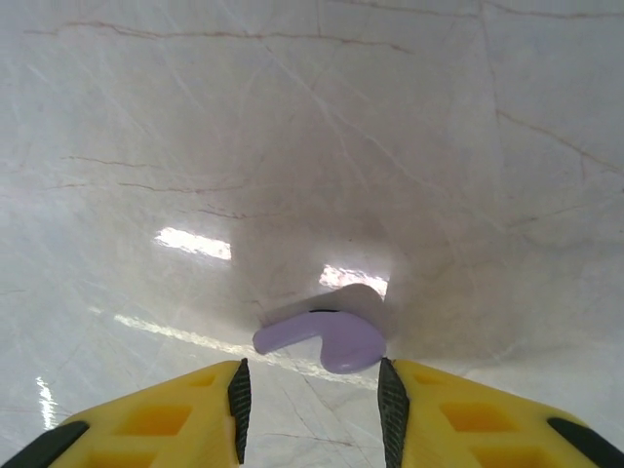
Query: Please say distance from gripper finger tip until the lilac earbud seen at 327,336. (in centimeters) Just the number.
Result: 1
